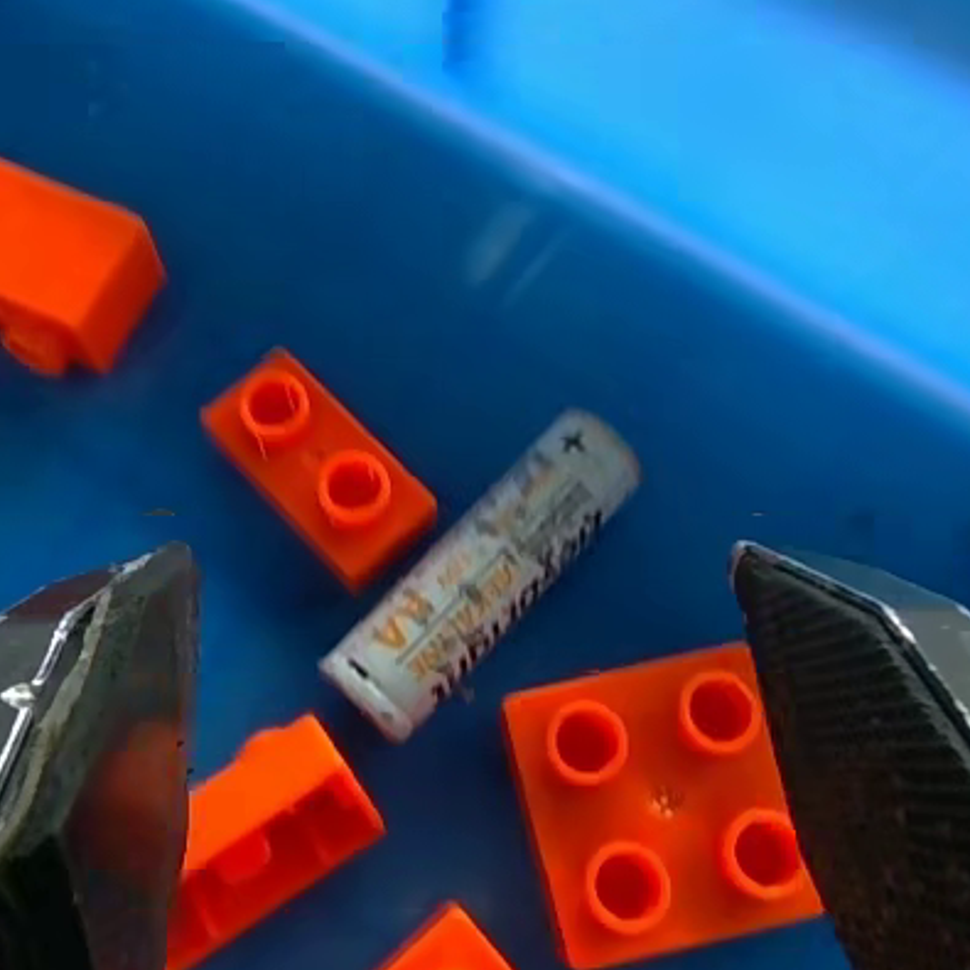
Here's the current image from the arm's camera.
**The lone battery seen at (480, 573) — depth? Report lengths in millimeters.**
120 millimeters

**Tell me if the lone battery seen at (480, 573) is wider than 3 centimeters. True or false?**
false

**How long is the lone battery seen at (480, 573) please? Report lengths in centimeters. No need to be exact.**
5 centimeters

